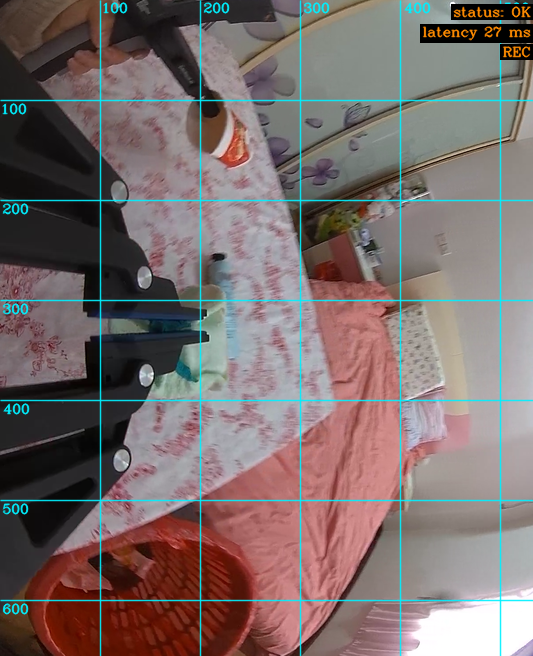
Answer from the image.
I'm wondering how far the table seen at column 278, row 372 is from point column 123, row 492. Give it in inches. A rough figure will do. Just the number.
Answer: 10
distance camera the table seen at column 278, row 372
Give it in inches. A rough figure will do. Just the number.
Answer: 14
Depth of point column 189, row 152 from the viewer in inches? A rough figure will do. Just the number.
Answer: 12
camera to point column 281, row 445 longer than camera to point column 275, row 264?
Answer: No
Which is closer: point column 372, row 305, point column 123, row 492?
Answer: point column 123, row 492
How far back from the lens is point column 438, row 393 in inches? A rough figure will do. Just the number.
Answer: 71
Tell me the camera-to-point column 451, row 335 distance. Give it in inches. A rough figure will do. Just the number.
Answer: 70
